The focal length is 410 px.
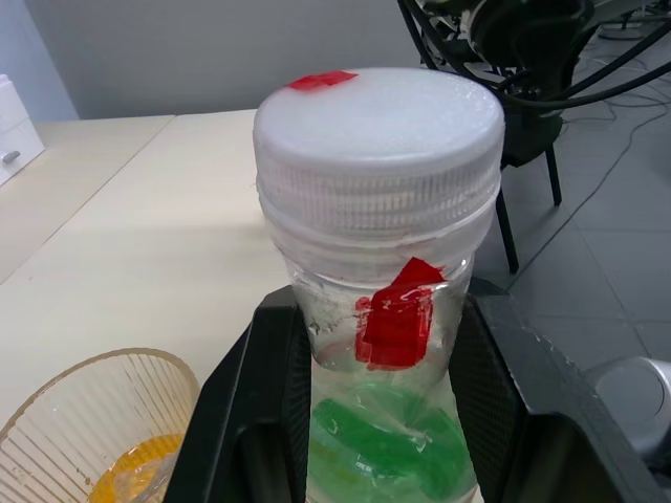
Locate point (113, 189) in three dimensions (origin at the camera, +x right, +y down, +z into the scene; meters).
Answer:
(-0.251, -0.070, 0.482)

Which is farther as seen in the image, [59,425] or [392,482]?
[59,425]

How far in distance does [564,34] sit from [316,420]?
258mm

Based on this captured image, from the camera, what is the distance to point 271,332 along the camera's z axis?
7.0cm

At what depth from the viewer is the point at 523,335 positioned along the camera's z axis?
0.06 meters

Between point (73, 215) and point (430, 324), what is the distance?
0.47m

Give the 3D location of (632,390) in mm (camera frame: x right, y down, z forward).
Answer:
(227, 106, 303)

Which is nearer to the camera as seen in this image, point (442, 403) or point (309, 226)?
point (309, 226)

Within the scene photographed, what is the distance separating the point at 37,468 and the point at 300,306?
14.1 centimetres

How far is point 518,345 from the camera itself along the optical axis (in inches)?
2.46

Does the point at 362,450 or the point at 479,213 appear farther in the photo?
the point at 362,450

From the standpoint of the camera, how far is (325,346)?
76 mm

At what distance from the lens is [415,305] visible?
0.07 m

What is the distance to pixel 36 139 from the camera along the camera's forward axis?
1.888 ft

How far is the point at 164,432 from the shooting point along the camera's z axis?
0.19 metres

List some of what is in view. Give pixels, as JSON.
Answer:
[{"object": "glass", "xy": [95, 430]}]

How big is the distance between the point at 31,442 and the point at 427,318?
0.16 metres

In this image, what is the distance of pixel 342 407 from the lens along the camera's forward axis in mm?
87
